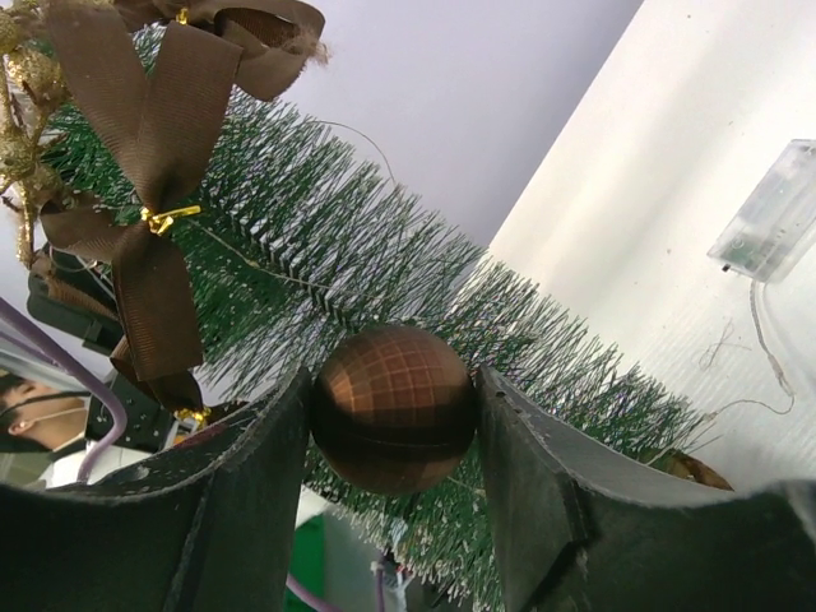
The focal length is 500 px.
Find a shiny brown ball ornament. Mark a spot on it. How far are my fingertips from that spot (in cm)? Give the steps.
Where the fingertips would meet: pixel (395, 378), depth: about 14.9 cm
Shiny brown ball ornament: pixel (392, 411), depth: about 12.5 cm
Ahead = object depth - fingertip depth = 12.5 - 14.9 = -2.4 cm
Right of the fingertips: about 0.0 cm
Down from the fingertips: about 0.5 cm
Straight-line distance = sqrt(ahead^2 + right^2 + down^2) = sqrt((-2.4)^2 + 0.0^2 + 0.5^2) = 2.5 cm
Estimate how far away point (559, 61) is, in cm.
62.9
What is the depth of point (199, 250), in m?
0.182
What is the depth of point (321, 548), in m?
0.641
